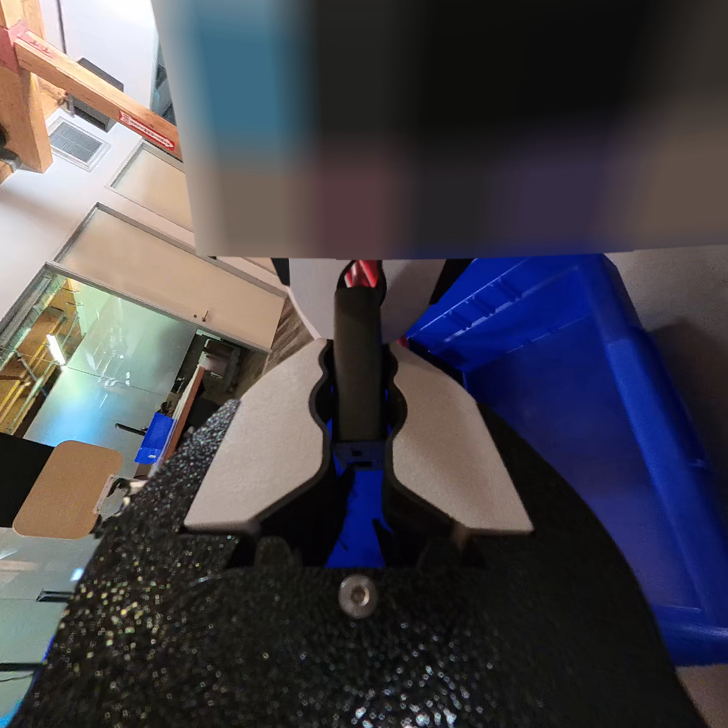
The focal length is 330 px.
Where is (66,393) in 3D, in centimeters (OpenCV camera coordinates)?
(-284.7, 27.9, 303.9)

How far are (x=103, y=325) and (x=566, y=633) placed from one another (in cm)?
438.3

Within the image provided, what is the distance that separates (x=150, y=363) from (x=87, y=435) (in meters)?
0.902

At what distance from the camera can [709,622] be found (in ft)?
0.407

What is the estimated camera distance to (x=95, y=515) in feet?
4.131

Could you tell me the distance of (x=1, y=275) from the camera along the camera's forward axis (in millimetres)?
2984

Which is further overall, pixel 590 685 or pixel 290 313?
pixel 290 313

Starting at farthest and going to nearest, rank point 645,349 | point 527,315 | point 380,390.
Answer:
point 527,315, point 645,349, point 380,390

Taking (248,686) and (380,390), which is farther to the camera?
(380,390)

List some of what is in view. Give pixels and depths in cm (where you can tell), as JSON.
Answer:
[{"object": "blue plastic bin", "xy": [577, 400], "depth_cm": 24.0}, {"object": "beige table", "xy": [704, 299], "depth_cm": 20.3}, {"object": "black block-shaped coupler", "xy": [355, 379], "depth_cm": 10.7}, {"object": "red cable", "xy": [359, 274]}, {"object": "blue cable", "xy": [357, 506]}]

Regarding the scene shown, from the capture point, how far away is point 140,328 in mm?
3599

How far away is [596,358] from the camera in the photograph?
24.0 centimetres

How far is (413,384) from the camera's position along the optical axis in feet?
0.331

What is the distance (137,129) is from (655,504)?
13.762 ft

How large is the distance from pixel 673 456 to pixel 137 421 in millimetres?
4056

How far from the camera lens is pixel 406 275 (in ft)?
0.449

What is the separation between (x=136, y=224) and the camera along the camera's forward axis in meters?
3.848

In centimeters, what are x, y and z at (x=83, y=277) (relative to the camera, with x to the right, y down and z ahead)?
(-291.7, -90.0, 332.8)
